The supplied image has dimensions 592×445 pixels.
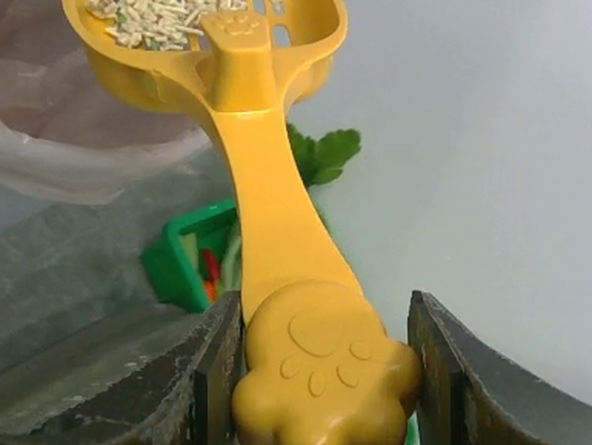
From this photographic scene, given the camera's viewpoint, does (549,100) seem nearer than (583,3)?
No

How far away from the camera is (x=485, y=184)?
64.3 centimetres

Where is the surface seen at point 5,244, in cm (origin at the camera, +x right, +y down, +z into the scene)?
(-22.7, 1.7, 48.5)

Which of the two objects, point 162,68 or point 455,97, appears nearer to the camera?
point 162,68

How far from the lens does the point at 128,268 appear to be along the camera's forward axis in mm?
569

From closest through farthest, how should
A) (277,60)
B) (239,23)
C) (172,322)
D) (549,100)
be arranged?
1. (239,23)
2. (277,60)
3. (172,322)
4. (549,100)

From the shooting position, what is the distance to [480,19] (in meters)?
0.602

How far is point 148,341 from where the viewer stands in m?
0.465

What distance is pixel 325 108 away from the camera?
0.706 meters

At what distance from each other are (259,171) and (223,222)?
18.84 inches

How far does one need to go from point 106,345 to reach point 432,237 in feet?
1.258

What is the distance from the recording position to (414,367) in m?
0.121

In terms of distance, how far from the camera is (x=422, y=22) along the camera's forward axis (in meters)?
0.631

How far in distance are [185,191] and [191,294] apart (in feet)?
0.525

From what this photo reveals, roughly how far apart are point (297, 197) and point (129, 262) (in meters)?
0.446

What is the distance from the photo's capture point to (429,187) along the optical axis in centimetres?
67.2

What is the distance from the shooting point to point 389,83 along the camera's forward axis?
2.177 ft

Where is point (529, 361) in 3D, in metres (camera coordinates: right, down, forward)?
(0.267, 0.158, 0.667)

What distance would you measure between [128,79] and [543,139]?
1.674ft

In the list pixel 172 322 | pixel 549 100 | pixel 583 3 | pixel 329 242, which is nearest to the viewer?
pixel 329 242

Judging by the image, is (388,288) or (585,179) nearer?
(585,179)

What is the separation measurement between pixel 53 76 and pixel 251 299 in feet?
0.876

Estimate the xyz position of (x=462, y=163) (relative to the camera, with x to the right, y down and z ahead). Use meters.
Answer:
(0.182, -0.064, 0.649)
